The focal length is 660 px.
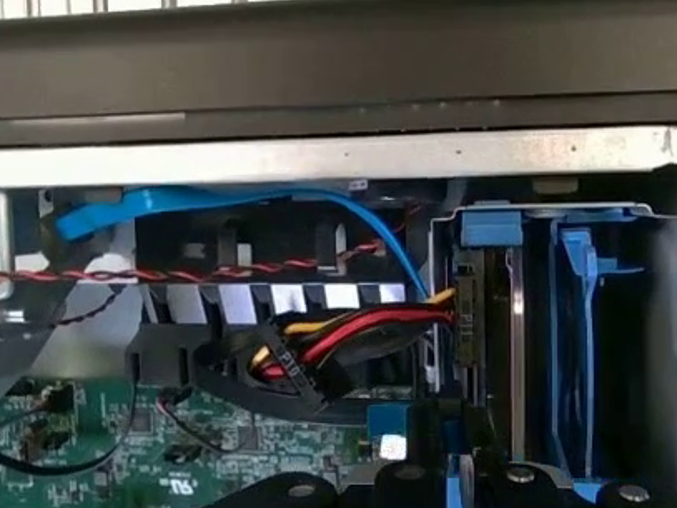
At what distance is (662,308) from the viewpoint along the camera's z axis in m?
0.197

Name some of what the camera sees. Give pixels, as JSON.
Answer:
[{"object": "disk", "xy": [454, 505]}]

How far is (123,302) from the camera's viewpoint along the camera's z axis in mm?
368

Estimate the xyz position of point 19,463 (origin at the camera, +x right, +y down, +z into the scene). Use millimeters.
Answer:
(-163, 108, 351)

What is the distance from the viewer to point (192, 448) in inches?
13.67

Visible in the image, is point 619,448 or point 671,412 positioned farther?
point 619,448

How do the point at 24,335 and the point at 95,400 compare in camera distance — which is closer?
the point at 24,335

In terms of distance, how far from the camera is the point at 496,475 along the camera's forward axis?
0.110 metres

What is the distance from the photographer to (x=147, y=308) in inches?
10.39

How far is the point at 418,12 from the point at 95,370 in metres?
0.289

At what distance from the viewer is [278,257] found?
0.241 m

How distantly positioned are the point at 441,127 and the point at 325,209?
81 mm

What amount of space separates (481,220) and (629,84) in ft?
0.166

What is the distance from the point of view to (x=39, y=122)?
0.186 metres

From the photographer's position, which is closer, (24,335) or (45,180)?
(45,180)

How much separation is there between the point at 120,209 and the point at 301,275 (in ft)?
0.233

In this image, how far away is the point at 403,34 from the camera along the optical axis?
0.160m

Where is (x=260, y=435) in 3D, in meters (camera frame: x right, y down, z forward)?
(-0.040, 0.093, 0.343)
